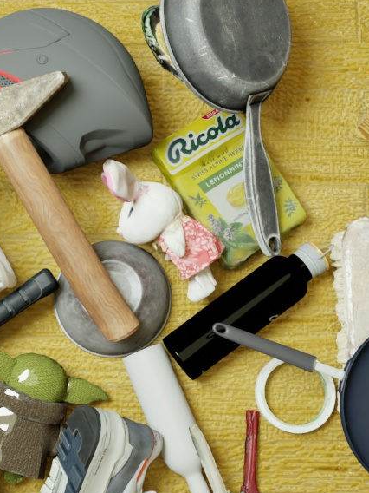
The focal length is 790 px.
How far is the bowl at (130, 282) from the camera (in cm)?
94.4
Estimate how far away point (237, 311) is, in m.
0.911
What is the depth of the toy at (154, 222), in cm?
92.5
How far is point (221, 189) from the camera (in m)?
0.948
